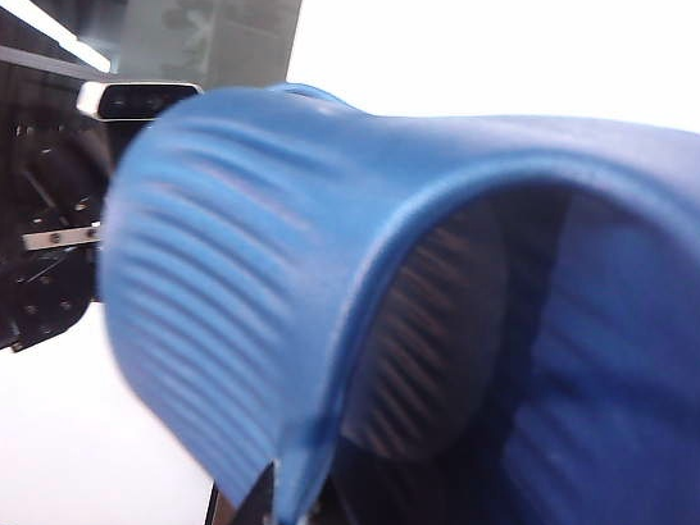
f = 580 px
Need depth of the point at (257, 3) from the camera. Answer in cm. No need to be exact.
279 centimetres.
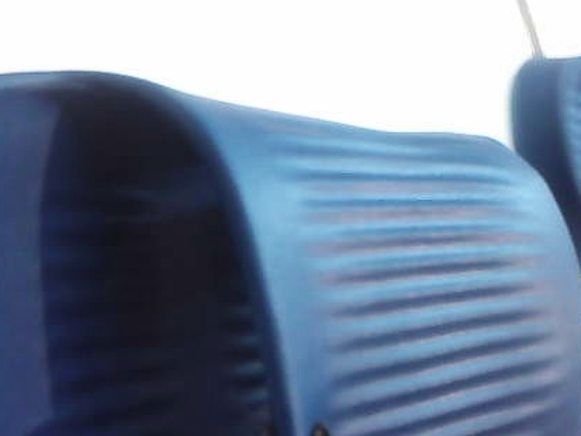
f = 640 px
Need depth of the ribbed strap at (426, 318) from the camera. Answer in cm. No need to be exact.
11 centimetres.
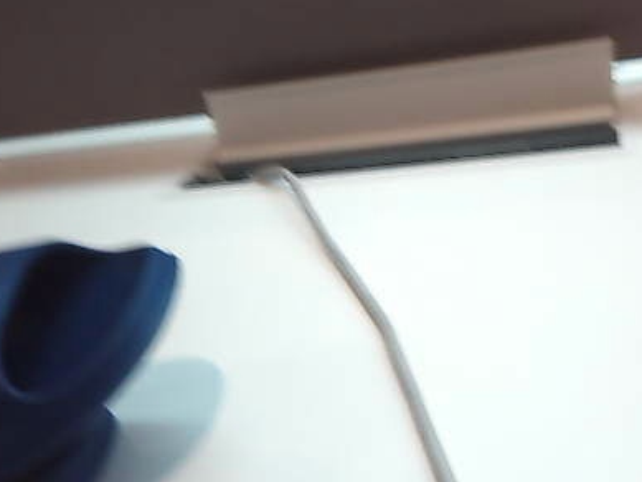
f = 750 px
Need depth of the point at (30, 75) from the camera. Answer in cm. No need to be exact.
82 centimetres.
